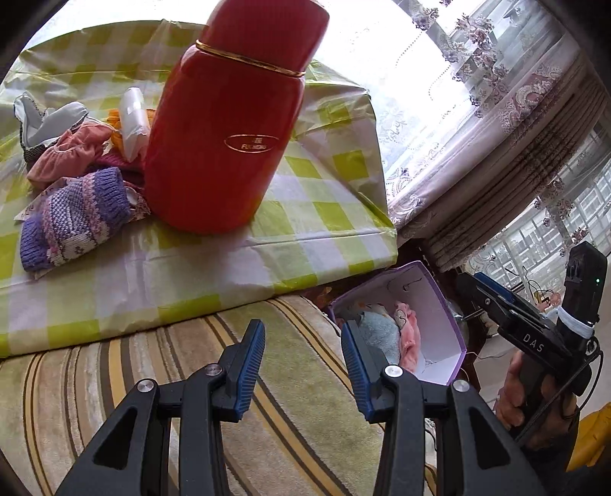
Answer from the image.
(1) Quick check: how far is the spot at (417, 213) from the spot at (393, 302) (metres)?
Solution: 0.825 m
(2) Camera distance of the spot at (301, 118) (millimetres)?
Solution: 410 mm
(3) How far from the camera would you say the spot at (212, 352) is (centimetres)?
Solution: 15.2 cm
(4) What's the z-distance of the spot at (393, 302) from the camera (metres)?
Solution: 0.527 m
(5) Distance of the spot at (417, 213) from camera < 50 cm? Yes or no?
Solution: No
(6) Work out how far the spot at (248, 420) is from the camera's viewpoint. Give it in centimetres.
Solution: 11.7 cm
